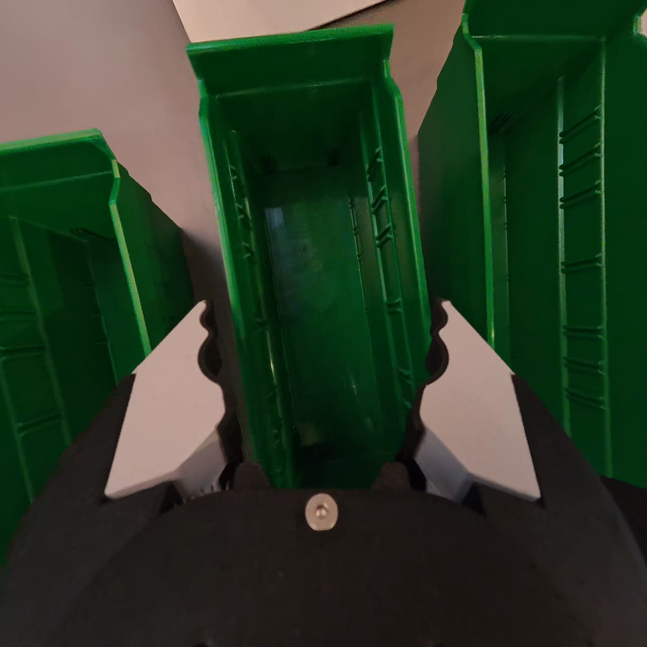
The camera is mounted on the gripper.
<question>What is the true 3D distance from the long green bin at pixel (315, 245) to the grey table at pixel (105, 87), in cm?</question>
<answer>Around 21.9 centimeters</answer>
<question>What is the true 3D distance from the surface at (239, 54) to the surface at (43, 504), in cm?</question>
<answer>Around 19.1 centimeters</answer>
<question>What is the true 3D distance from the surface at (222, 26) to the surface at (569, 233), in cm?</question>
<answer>Around 32.2 centimeters</answer>
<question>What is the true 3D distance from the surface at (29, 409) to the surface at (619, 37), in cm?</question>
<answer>Around 42.2 centimeters</answer>
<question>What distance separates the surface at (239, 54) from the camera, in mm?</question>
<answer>Around 137 millimeters</answer>
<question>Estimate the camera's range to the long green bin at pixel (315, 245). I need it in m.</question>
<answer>Around 0.240 meters</answer>
